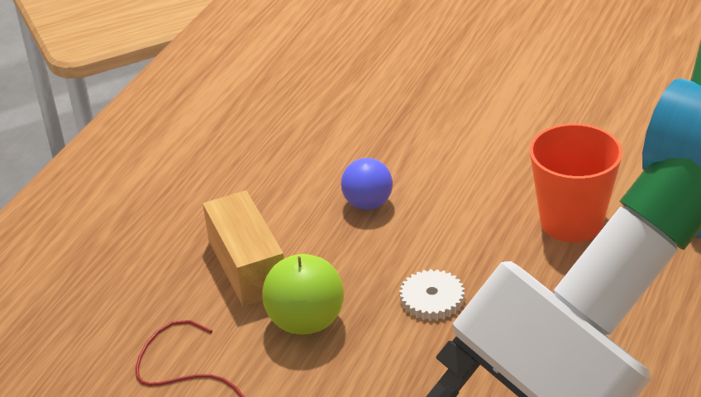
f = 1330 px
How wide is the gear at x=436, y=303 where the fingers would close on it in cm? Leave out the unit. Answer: 6
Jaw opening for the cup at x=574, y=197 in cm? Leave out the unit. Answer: 7
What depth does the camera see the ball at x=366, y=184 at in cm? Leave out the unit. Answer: 125
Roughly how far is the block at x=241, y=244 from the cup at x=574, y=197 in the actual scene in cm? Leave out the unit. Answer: 30
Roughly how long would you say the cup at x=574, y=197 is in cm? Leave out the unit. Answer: 11
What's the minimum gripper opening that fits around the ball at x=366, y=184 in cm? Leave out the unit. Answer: 5
